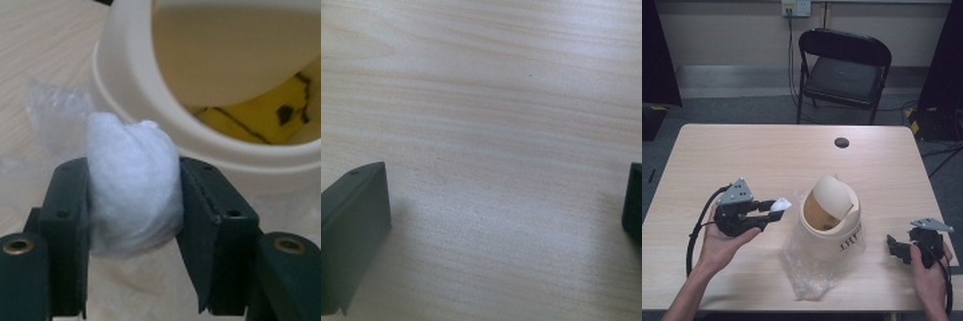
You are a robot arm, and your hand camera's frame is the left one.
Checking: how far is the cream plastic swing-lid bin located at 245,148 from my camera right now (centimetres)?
15.3
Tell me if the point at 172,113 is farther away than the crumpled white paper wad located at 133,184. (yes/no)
yes
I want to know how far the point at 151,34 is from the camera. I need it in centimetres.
15.3
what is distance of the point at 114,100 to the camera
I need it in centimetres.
16.1
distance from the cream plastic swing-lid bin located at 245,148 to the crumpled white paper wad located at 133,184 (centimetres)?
7.3
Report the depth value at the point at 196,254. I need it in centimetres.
9.1
